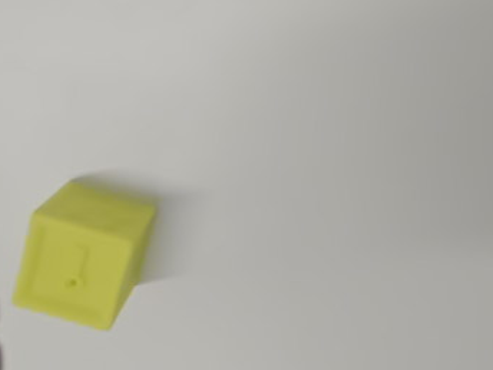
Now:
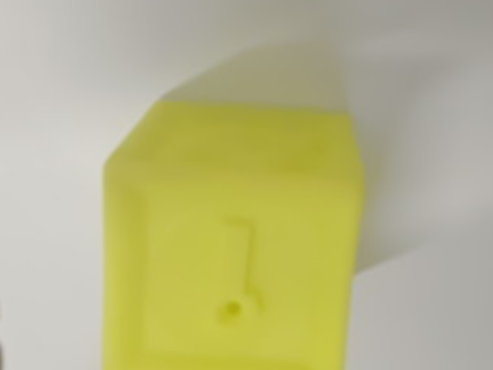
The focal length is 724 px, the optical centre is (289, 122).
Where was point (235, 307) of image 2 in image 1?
[74, 282]
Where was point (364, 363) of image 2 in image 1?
[143, 328]
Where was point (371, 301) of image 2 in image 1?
[152, 298]
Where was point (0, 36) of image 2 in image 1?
[2, 139]
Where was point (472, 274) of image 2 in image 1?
[202, 294]
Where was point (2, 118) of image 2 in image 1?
out of view
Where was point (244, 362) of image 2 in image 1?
[73, 306]
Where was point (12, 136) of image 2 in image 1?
out of view
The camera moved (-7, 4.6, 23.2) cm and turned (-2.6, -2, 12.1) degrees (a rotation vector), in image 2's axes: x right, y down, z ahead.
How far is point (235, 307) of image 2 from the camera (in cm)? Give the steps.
Same point in image 1: (74, 282)
Lens distortion: small
Without the rotation = (74, 282) rotated by (2.6, 2, -12.1) degrees = (137, 285)
Disparity in x = 137 - 235 = -98 px
Pixels from centre = 137 - 289 = -152 px
Depth = (focal length * move right - pixels from centre * move ahead) / disparity = (724 * (-7) - (-152) * 23.2) / (-98) = (-5068 - (-3526.4)) / (-98) = -1541.6 / (-98) = 15.7 cm
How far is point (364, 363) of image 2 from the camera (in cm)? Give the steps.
Same point in image 1: (143, 328)
Lens distortion: small
Without the rotation = (143, 328) rotated by (2.6, 2, -12.1) degrees = (213, 315)
Disparity in x = 213 - 364 = -151 px
Pixels from centre = 213 - 289 = -76 px
Depth = (focal length * move right - pixels from centre * move ahead) / disparity = (724 * (-7) - (-76) * 23.2) / (-151) = (-5068 - (-1763.2)) / (-151) = -3304.8 / (-151) = 21.9 cm
